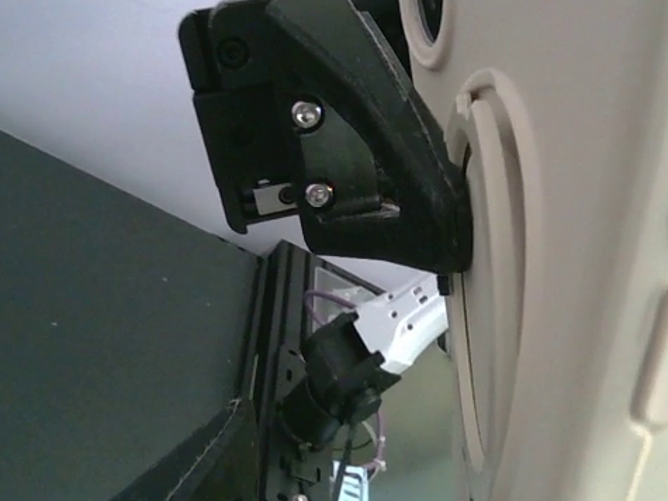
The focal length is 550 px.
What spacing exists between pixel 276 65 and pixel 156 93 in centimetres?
60.2

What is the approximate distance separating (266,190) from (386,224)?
61 millimetres

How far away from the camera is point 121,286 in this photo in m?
0.59

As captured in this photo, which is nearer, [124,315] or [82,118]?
[124,315]

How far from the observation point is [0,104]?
0.68 meters

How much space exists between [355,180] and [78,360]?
44.5 centimetres

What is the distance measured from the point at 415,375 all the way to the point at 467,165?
727 mm

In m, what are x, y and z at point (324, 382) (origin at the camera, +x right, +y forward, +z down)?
(-0.008, 0.509, 0.120)

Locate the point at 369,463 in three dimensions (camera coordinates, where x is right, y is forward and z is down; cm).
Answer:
(3.9, 60.7, 23.4)

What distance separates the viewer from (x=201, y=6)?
0.63m

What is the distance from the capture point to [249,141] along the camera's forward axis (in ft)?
0.52

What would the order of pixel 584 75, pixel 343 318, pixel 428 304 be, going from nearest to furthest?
1. pixel 584 75
2. pixel 428 304
3. pixel 343 318

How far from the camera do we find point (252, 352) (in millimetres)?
635

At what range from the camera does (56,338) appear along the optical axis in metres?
0.51

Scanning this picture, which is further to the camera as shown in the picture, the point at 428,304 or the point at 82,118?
the point at 82,118

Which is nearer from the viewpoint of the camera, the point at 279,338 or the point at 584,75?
the point at 584,75

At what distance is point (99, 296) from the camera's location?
1.857 feet

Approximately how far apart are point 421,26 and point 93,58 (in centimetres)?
63.9

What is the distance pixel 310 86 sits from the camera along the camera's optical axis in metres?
0.12

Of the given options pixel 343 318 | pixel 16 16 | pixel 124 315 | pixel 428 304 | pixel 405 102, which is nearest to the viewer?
pixel 405 102

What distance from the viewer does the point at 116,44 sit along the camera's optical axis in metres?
0.65

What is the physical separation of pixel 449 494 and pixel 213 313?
352 millimetres

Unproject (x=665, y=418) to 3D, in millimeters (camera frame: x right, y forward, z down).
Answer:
(31, 50, 16)
